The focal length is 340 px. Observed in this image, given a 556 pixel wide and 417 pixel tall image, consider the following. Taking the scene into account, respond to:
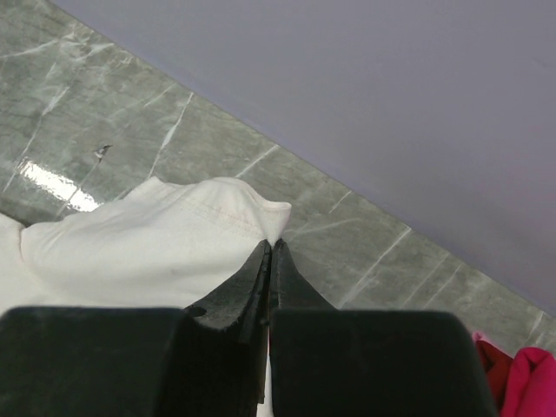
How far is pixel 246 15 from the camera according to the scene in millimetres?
203

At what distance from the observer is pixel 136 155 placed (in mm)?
296

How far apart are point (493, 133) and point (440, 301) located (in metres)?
0.193

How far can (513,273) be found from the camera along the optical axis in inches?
12.14

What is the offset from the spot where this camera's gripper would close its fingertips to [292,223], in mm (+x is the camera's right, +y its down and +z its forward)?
(12, -3, 161)

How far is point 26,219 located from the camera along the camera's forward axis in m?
0.271

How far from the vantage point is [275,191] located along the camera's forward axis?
1.025 feet

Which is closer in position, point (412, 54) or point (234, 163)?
point (412, 54)

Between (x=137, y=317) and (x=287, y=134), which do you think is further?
(x=287, y=134)

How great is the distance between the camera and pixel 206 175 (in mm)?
304

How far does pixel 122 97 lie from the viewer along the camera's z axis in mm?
303

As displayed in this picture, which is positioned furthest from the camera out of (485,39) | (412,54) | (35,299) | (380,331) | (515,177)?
(35,299)

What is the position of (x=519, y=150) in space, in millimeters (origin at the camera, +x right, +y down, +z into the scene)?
(127, -30, 183)

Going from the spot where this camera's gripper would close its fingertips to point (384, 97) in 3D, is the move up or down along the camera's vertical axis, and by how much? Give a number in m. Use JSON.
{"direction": "up", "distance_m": 0.083}

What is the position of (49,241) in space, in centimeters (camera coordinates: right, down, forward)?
(-18.2, 2.7, 26.1)

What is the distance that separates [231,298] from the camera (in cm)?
8.5

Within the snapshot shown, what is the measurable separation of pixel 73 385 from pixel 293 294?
0.201 feet

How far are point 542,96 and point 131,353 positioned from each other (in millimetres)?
185

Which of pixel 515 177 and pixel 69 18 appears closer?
pixel 515 177

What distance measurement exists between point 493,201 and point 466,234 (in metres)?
0.060

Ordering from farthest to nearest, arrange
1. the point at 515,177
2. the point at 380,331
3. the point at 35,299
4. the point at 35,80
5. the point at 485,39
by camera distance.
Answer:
the point at 35,80, the point at 35,299, the point at 515,177, the point at 485,39, the point at 380,331

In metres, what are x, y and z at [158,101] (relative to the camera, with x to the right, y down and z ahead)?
(-0.115, -0.096, 0.308)

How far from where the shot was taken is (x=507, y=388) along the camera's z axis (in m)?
0.226

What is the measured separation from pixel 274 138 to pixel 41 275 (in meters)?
0.221

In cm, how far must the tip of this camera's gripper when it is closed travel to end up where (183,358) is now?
11.3

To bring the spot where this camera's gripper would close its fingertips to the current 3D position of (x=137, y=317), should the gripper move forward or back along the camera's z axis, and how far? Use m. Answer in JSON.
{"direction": "back", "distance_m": 0.116}

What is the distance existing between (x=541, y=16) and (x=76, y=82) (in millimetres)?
331
